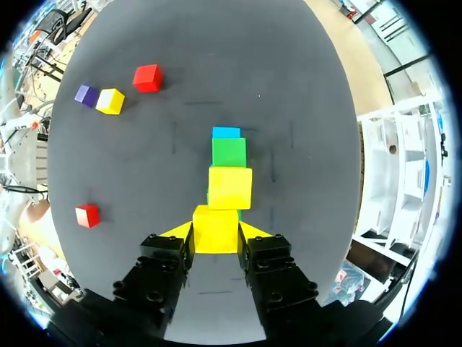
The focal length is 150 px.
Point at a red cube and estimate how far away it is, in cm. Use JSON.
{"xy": [148, 79], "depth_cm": 15.5}
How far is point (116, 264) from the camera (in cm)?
18.6
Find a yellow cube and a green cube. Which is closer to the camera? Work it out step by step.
Yellow cube: at (229, 183), depth ≈ 10.5 cm
Green cube: at (228, 151), depth ≈ 13.4 cm
Depths: 10.5 < 13.4
Answer: yellow cube
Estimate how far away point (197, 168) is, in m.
0.19
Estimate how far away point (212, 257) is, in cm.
19.7
